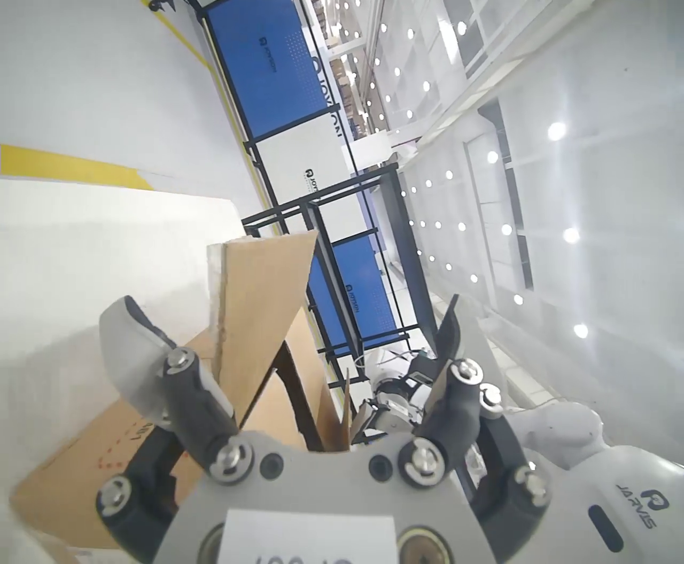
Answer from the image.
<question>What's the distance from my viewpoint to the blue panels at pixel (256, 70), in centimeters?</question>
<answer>285.2 cm</answer>
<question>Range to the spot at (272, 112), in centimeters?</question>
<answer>296.5 cm</answer>
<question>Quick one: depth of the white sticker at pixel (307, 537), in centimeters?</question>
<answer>4.5 cm</answer>
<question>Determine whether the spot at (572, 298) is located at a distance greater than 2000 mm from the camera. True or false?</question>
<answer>true</answer>
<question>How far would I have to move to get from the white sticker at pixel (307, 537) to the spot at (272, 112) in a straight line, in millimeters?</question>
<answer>3659 mm</answer>
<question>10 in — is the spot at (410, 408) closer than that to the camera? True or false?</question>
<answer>false</answer>
